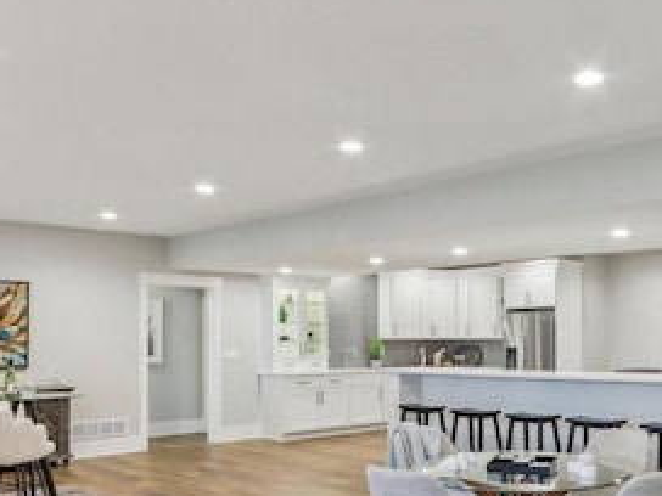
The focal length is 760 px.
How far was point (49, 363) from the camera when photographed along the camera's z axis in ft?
30.6

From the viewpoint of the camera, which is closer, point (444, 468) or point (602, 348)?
point (444, 468)

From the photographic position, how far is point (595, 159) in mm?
5017

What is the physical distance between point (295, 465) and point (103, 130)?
14.8ft

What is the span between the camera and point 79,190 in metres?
7.25

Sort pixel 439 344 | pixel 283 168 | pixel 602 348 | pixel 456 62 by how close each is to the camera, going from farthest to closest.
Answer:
pixel 439 344 > pixel 602 348 > pixel 283 168 > pixel 456 62

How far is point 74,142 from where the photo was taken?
5.53m

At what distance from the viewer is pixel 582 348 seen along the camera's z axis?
882 cm

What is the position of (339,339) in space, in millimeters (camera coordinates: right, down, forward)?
(180, 1408, 11739)

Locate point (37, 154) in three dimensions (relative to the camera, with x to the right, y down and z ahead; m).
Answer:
(-1.93, -0.61, 5.93)

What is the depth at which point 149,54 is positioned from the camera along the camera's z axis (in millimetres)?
3822

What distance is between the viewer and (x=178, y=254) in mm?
10135

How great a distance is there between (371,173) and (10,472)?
496 centimetres

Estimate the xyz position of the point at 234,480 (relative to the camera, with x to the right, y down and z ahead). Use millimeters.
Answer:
(-903, 2301, 7659)

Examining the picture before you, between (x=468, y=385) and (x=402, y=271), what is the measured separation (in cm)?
368

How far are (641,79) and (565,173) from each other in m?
1.64

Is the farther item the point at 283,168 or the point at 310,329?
the point at 310,329

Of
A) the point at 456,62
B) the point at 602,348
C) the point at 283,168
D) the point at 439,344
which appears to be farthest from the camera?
the point at 439,344

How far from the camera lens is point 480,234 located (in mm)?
6433

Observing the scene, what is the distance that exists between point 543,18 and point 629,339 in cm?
682

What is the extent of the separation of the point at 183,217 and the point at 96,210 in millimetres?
817

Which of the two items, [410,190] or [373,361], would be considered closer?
[410,190]

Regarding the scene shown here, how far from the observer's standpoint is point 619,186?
4.83m
